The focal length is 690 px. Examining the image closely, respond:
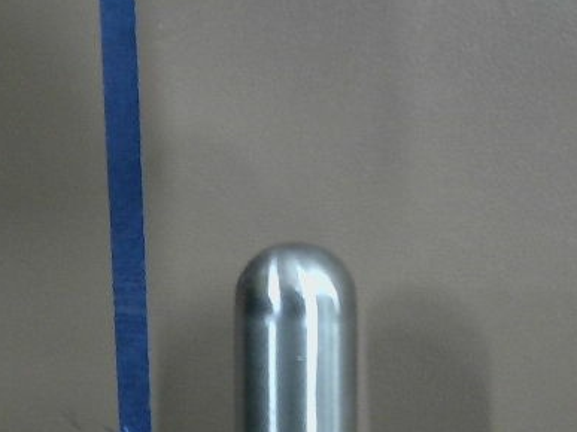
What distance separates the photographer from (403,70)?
6.44 inches

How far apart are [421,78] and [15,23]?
0.104 meters

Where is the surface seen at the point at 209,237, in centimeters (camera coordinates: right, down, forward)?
(-2.0, 0.6, 17.9)

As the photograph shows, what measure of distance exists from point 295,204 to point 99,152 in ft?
0.177

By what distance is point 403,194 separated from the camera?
168 mm

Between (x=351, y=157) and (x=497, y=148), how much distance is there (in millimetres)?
33

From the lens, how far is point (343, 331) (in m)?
0.157

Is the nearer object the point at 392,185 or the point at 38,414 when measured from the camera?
the point at 392,185

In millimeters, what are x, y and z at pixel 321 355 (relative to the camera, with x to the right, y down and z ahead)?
(7, 30, 152)

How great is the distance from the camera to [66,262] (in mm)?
187

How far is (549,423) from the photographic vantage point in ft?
0.569

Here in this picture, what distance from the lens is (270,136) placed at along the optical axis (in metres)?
0.171

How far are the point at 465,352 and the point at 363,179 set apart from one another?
5.0 centimetres

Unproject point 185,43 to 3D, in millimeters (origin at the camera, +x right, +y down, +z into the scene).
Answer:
(-26, -43, 171)

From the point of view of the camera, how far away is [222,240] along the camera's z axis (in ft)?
0.585

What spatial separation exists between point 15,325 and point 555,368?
0.471 ft

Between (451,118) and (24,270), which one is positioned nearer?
(451,118)

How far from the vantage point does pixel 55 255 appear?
188 mm

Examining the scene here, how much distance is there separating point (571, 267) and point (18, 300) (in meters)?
0.145

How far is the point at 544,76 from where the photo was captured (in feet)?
0.522

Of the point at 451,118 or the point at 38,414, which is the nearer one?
the point at 451,118
